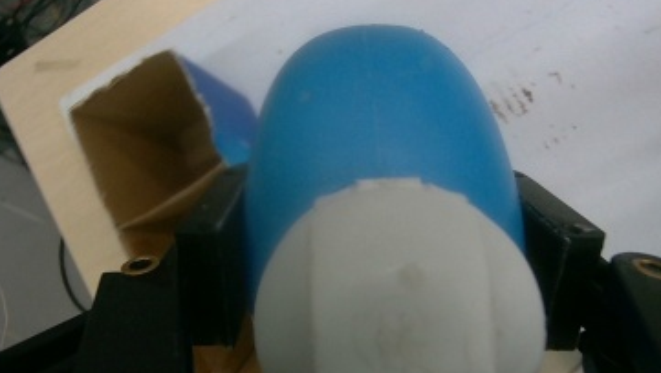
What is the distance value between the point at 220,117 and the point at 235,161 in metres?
0.039

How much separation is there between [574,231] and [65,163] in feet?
1.877

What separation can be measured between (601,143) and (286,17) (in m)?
0.356

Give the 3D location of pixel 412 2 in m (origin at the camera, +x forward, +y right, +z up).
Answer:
(0.420, 0.088, 0.197)

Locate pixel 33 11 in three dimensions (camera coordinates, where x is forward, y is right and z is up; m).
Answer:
(1.242, -0.944, 0.557)

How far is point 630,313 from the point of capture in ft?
0.208

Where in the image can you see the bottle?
(381, 123)

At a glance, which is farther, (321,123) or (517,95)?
(517,95)

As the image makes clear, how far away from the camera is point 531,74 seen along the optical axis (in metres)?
0.403

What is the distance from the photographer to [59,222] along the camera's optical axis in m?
0.506

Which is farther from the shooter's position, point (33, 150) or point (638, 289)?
point (33, 150)

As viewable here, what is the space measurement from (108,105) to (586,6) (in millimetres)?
459

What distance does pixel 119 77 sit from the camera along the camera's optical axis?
293 mm

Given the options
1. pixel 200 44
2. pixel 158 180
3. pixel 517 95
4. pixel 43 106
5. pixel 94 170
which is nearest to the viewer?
pixel 94 170

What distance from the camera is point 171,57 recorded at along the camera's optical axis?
0.293m

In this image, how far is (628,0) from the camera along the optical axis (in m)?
0.389

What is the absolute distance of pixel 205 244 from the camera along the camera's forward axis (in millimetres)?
73

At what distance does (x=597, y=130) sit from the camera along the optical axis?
395 millimetres
